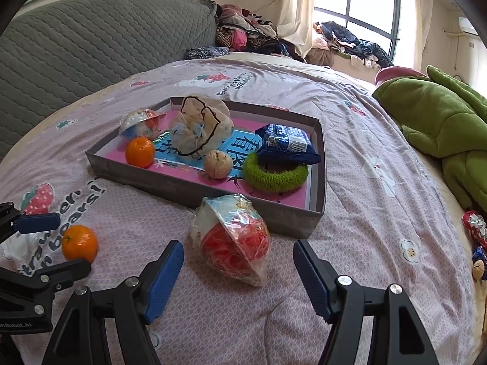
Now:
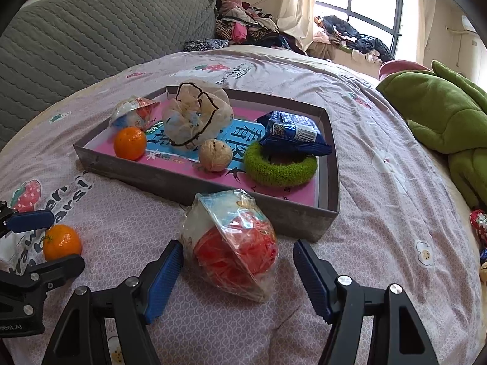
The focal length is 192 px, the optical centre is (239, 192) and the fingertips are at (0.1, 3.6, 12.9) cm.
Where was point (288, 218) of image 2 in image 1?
[281, 218]
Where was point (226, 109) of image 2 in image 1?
[228, 122]
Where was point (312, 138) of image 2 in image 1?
[303, 149]
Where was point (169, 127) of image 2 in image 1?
[175, 137]
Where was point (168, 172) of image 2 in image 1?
[176, 179]
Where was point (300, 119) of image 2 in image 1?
[293, 131]
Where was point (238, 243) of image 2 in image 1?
[237, 235]
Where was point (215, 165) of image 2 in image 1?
[218, 173]
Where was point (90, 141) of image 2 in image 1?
[101, 148]
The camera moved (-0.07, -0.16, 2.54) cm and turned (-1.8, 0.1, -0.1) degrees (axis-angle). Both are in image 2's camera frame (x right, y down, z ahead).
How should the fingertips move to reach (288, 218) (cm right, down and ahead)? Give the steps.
In image 1: (281, 218)
Lens distortion: small
Without the rotation = (281, 218) rotated by (1.8, -0.1, 0.1) degrees = (280, 212)
Parallax in x = 280 - 288 = -8 px, too small to triangulate
Depth by eye ≈ 13.1 cm
Right of the camera ≈ 3.5 cm
Down from the camera ≈ 1.8 cm
From the fingertips = (right, down, depth) - fingertips = (3.5, 1.8, 13.1) - (0.1, 3.6, 12.9) = (3.4, -1.8, 0.2) cm
Would closing now pinch that exact spot? maybe
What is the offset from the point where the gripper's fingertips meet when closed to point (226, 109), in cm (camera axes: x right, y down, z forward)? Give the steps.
In image 1: (228, 122)
Lens distortion: small
Without the rotation = (228, 122) rotated by (1.8, -0.1, 0.1) degrees = (228, 115)
Parallax in y = 115 - 109 = 6 px, too small to triangulate
Depth by eye ≈ 19.8 cm
Right of the camera ≈ -1.4 cm
Down from the camera ≈ -9.2 cm
From the fingertips = (right, down, depth) - fingertips = (-1.4, -9.2, 19.8) - (0.1, 3.6, 12.9) = (-1.5, -12.8, 6.9) cm
Would closing now pinch that exact spot? no
